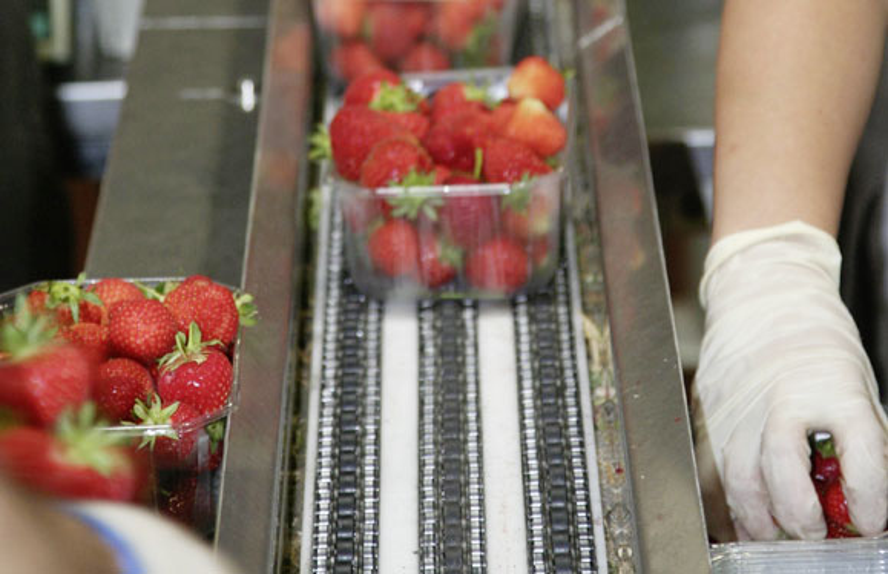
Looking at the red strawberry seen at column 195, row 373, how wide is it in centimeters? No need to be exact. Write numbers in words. Four centimetres.
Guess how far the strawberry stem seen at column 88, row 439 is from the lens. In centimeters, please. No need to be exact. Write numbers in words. Sixty-six centimetres.
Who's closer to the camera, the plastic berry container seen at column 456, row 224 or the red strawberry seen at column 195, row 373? The red strawberry.
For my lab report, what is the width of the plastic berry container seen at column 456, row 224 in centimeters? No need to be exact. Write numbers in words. Twelve centimetres.
